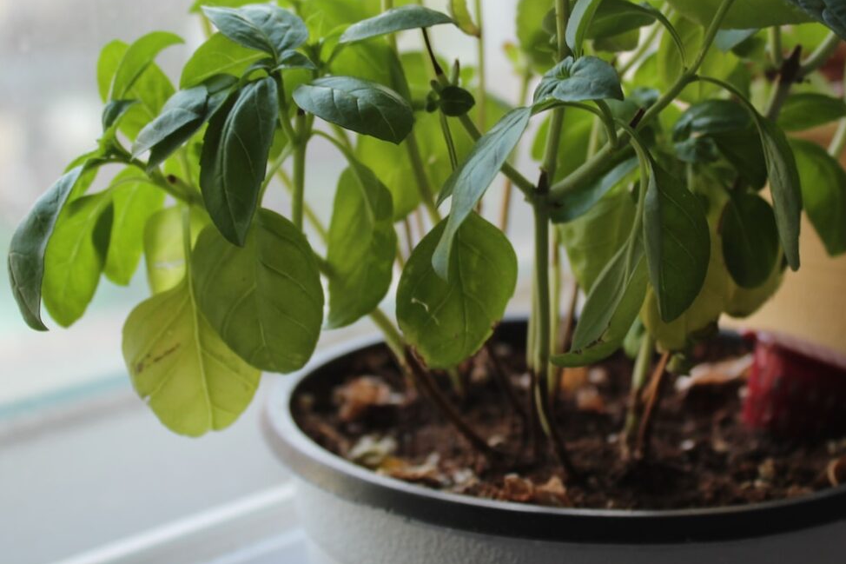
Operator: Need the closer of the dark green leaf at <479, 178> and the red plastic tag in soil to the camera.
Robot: The dark green leaf.
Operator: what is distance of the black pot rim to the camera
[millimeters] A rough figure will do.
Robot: It's about 382 millimeters away.
